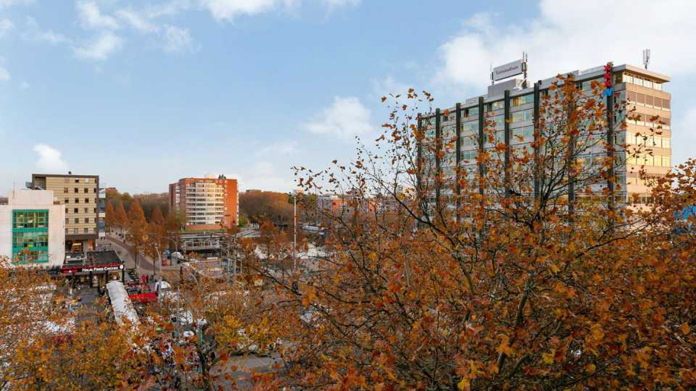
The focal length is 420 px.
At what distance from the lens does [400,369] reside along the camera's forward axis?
5656 millimetres

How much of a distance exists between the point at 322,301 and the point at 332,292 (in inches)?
123

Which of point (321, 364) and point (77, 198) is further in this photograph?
point (77, 198)

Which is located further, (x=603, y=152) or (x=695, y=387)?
(x=603, y=152)

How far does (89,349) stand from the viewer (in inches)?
586

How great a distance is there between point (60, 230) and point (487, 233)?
5284 centimetres

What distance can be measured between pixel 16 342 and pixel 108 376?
12.6 feet

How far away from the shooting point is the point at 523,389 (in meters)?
5.72

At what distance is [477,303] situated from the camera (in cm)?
551

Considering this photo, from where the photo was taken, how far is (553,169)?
7.14 metres

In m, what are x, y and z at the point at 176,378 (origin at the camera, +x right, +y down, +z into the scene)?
(-3.58, 3.83, 8.80)

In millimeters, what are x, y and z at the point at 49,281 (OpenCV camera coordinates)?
(-18991, 5493, 26766)

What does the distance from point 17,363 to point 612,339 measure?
16.1 metres

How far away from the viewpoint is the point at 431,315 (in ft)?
20.5

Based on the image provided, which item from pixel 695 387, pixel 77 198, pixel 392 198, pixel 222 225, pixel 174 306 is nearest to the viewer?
pixel 695 387

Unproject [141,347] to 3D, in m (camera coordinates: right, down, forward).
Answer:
(-5.92, 4.36, 12.09)

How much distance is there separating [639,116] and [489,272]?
420 cm

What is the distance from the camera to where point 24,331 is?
1716 centimetres

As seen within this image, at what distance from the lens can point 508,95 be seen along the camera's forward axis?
4366 centimetres

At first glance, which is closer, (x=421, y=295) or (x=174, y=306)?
(x=421, y=295)

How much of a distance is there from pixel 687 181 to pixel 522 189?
8.81m

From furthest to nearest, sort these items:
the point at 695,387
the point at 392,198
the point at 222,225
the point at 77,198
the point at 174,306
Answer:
the point at 77,198 → the point at 174,306 → the point at 392,198 → the point at 222,225 → the point at 695,387

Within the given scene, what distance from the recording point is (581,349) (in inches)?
249
